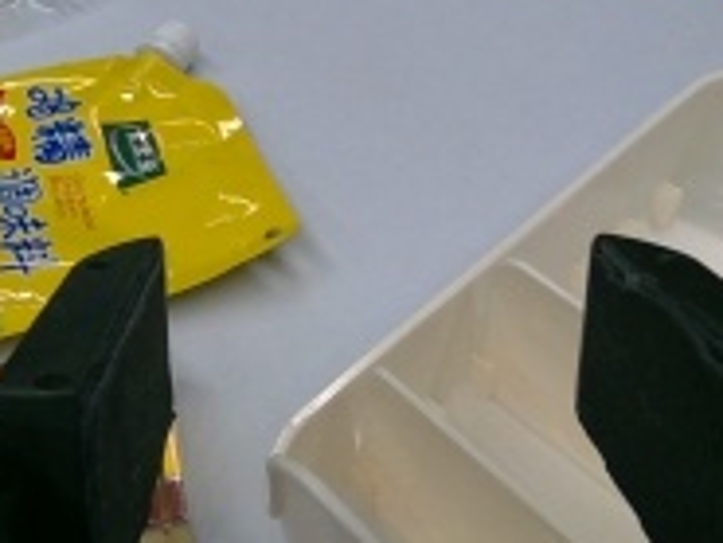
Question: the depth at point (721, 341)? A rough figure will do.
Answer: About 8 cm from the camera.

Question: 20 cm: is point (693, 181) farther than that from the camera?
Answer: Yes.

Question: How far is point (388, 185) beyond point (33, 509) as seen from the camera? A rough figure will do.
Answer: The gap is 25 cm.

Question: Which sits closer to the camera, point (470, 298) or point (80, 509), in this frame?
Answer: Point (80, 509) is nearer the lens.

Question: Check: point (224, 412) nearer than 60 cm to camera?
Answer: Yes.

